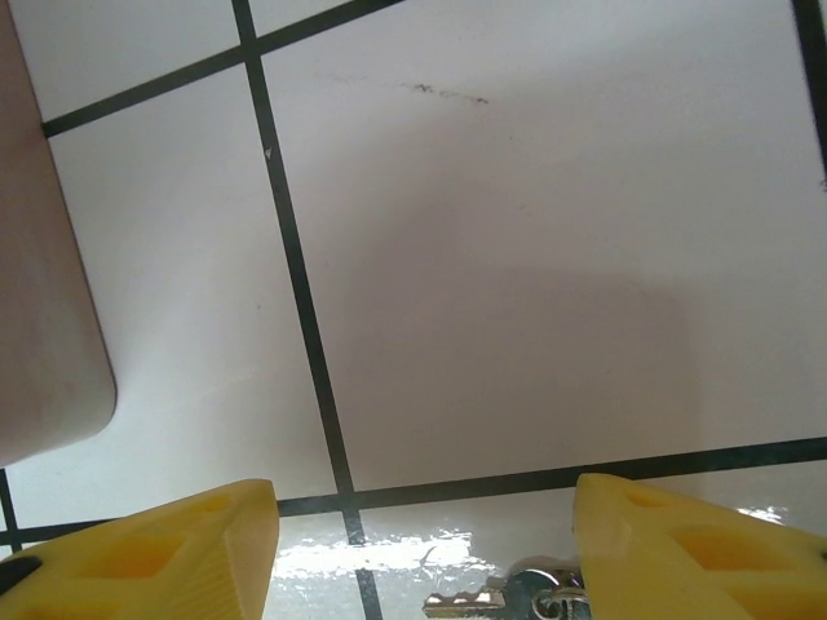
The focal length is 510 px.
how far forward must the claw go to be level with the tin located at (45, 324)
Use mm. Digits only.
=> 31
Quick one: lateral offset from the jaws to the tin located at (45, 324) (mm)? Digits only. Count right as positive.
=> -84
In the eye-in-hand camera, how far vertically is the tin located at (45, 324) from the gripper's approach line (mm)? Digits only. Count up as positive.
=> 20
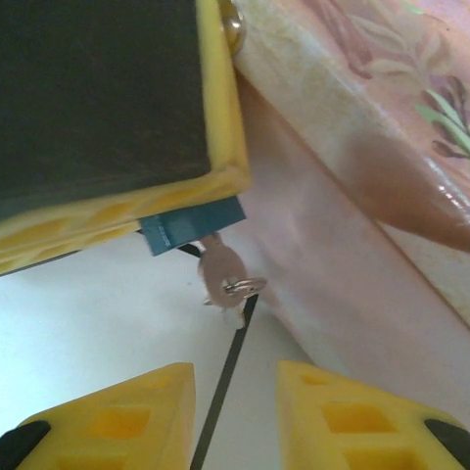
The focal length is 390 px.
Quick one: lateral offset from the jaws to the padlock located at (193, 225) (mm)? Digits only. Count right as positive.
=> -9
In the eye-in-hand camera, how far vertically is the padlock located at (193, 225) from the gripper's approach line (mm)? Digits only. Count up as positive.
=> 41
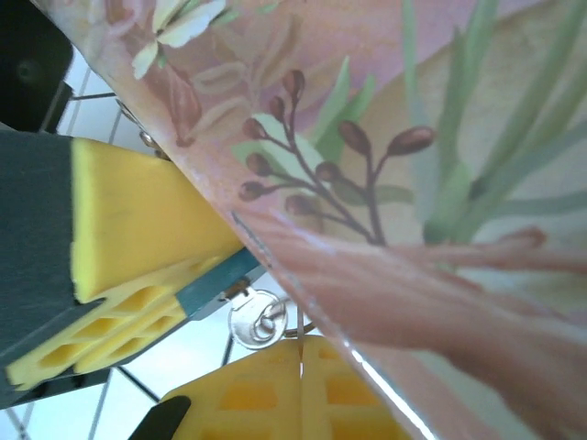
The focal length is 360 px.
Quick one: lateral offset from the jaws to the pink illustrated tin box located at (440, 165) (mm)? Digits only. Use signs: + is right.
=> 18
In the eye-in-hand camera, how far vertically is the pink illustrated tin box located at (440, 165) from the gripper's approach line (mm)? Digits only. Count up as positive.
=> 58
